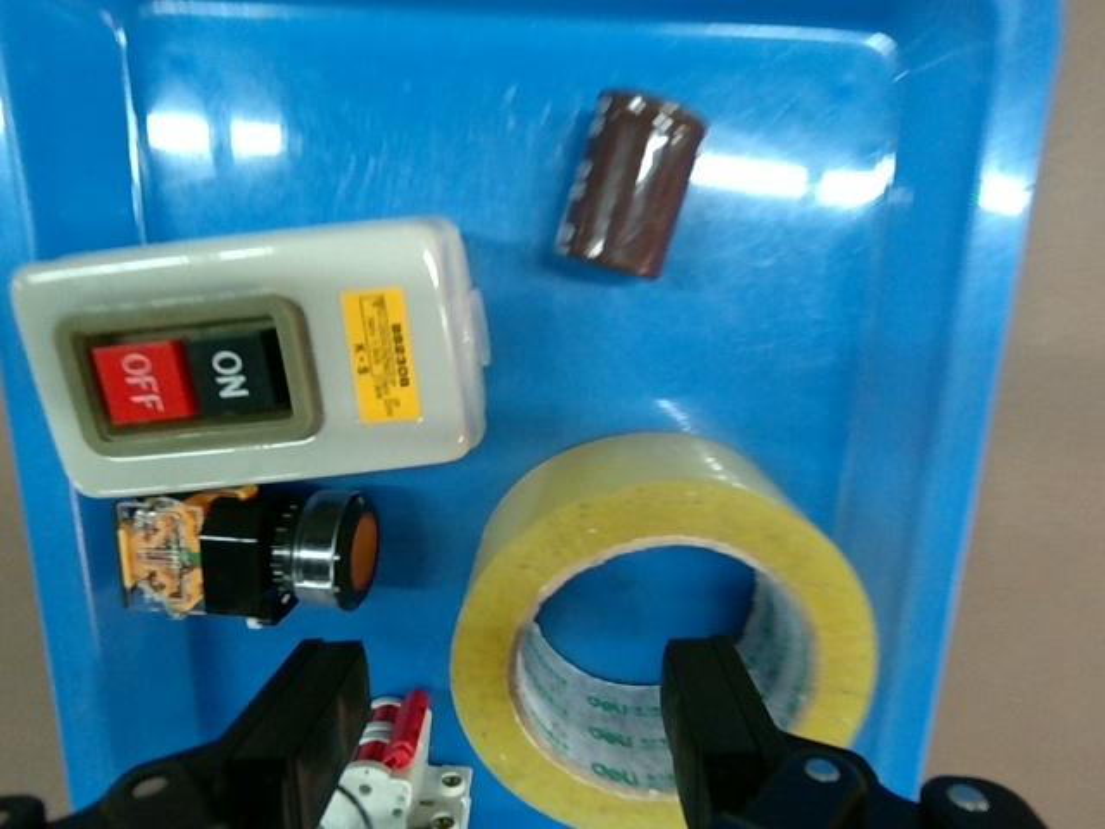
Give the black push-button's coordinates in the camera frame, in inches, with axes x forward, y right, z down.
(7.4, -3.0, 1.4)

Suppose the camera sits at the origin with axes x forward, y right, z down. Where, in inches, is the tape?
(6.5, 1.0, 0.7)

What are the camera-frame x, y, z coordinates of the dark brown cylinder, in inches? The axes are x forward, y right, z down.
(6.6, 0.7, -2.6)

